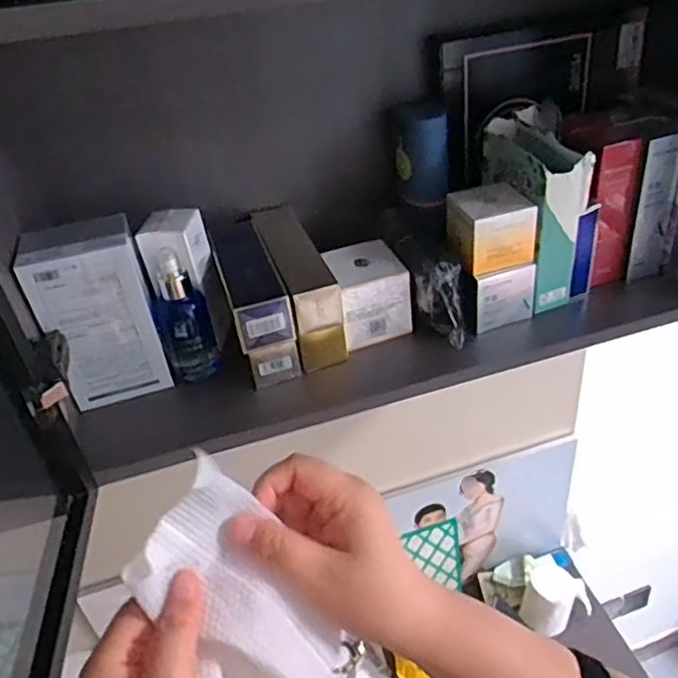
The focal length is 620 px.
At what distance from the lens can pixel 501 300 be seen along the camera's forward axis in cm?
65.0

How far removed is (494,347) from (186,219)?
0.346 meters

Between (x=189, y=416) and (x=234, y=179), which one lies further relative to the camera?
(x=234, y=179)

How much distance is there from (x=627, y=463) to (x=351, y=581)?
1689mm

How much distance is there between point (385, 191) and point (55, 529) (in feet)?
1.579

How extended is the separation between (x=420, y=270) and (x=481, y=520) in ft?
2.486

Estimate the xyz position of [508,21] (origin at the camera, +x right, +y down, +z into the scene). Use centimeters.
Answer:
(21.1, -39.6, 73.7)

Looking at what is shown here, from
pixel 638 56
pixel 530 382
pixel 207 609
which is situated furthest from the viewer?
pixel 530 382

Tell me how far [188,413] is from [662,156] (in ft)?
1.841

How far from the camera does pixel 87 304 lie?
56.1 cm

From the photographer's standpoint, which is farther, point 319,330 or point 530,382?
point 530,382

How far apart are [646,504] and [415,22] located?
1672 mm

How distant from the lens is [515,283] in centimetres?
64.5

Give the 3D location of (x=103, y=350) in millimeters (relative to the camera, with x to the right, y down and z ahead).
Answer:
(-218, 8, 597)

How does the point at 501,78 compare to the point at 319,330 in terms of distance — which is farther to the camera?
the point at 501,78

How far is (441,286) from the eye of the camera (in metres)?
0.615

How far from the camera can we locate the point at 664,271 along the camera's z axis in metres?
0.703

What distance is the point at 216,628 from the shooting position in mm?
336

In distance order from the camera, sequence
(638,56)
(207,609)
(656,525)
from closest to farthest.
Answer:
(207,609) < (638,56) < (656,525)

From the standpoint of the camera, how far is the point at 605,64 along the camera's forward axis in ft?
2.392

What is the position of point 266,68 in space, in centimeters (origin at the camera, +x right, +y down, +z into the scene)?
(-8.2, -30.9, 69.2)

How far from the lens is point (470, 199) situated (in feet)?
2.055

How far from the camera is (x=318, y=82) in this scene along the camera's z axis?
695 mm
